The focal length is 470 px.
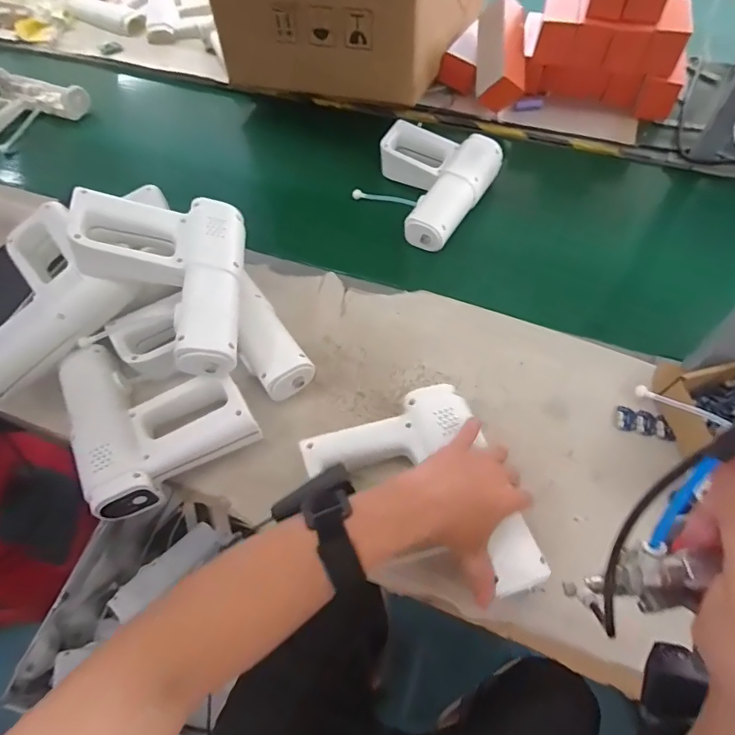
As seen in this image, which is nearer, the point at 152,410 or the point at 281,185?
the point at 152,410

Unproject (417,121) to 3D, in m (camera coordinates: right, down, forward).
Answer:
(0.090, -0.445, 0.855)

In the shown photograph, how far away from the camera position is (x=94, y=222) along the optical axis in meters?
0.535

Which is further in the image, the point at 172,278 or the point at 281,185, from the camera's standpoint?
the point at 281,185

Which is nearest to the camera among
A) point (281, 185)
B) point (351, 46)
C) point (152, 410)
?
point (152, 410)

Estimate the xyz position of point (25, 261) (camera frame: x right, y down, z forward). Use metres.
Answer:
(-0.437, -0.136, 0.601)

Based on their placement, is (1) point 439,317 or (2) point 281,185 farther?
(2) point 281,185

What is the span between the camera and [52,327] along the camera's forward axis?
0.529 meters

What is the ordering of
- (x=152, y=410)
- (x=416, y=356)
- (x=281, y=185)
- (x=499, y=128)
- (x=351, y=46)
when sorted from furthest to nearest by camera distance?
1. (x=281, y=185)
2. (x=499, y=128)
3. (x=351, y=46)
4. (x=416, y=356)
5. (x=152, y=410)

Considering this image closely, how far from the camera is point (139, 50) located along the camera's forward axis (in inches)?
42.38

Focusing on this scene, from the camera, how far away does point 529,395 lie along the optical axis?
0.548 m

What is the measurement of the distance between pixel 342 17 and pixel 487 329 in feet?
1.853

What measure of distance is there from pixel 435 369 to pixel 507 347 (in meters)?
0.092

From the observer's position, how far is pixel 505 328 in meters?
0.578

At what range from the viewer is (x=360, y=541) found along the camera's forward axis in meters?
0.345

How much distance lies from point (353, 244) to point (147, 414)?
30.15 inches

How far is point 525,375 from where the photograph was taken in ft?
1.830

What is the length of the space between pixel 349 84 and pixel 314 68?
0.070 metres

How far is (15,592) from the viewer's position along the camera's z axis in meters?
0.926

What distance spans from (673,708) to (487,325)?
413mm

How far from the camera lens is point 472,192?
0.692 m

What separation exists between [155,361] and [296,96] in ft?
2.027

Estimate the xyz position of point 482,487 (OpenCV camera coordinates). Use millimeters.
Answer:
(94, 99, 383)
